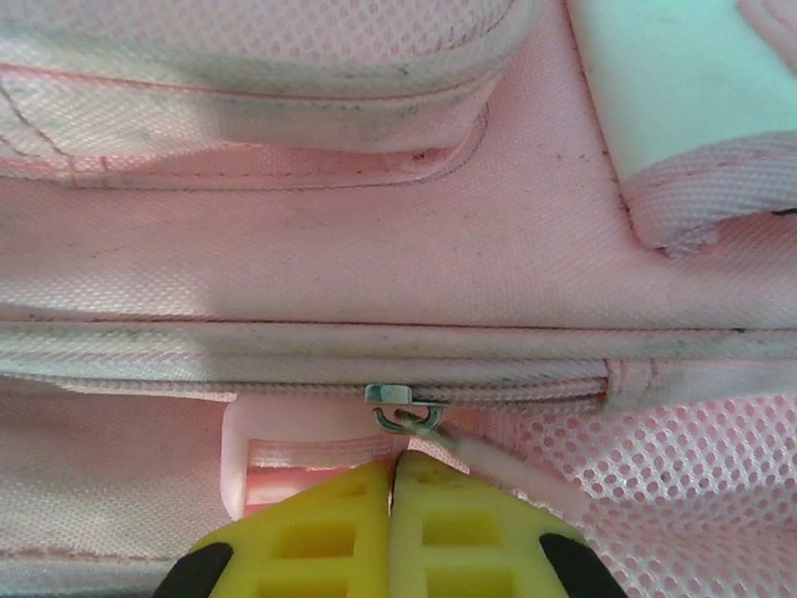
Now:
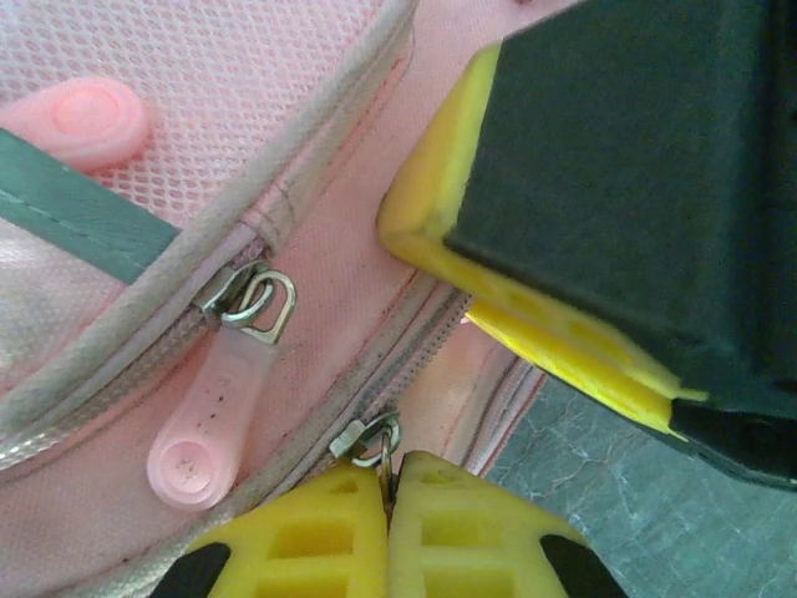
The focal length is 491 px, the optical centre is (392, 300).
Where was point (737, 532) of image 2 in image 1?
out of view
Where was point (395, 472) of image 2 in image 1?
on the gripper
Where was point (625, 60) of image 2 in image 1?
out of view
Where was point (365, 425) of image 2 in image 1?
moved
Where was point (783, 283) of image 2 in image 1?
out of view
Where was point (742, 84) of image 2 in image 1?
out of view
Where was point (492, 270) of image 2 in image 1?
moved
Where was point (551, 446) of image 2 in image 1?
out of view
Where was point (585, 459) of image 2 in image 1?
out of view
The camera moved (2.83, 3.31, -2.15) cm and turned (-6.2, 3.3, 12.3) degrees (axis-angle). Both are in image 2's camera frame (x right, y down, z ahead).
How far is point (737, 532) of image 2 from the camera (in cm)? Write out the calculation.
In image 1: out of view, so can't triangulate
Estimated depth ≈ 19.5 cm
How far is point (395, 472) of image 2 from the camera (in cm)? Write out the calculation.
In image 1: it moves with the camera, so can't triangulate
Estimated depth ≈ 8.4 cm
